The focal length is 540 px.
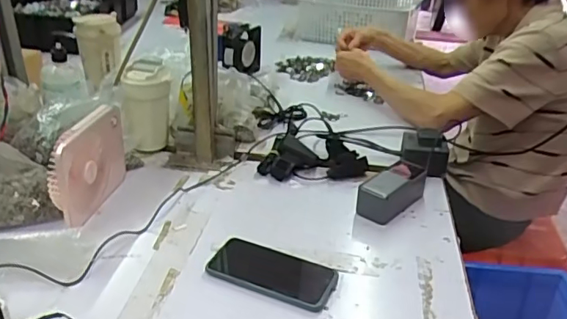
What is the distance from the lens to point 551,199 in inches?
47.22

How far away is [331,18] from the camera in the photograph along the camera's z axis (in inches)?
61.06

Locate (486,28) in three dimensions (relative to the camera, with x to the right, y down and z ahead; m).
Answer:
(0.531, -0.343, 1.407)

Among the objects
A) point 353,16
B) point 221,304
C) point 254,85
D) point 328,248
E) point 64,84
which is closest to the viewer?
point 221,304

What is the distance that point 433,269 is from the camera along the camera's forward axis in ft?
2.356

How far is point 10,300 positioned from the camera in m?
0.661

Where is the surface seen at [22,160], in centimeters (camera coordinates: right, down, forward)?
(-37.4, 0.1, 76.9)

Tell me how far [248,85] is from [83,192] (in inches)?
17.46

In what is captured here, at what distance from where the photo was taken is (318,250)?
733 mm

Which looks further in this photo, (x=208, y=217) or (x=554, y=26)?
(x=554, y=26)

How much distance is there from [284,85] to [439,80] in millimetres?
429

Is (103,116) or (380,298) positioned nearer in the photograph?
(380,298)

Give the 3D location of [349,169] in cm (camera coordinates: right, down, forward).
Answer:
(11.5, 1.7, 93.5)

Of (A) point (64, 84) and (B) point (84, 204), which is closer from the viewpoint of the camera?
(B) point (84, 204)

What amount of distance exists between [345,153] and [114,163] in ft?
1.275

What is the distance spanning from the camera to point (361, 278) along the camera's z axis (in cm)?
70.0

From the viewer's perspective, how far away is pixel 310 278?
2.224ft

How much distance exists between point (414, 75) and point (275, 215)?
820 millimetres

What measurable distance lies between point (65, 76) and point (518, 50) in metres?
0.859

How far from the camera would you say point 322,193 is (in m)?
0.874

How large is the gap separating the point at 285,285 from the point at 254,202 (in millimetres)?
210

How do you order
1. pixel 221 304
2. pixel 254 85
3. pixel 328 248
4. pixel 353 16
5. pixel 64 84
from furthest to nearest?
pixel 353 16 > pixel 254 85 > pixel 64 84 > pixel 328 248 > pixel 221 304

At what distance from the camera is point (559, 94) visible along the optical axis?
110.6 centimetres
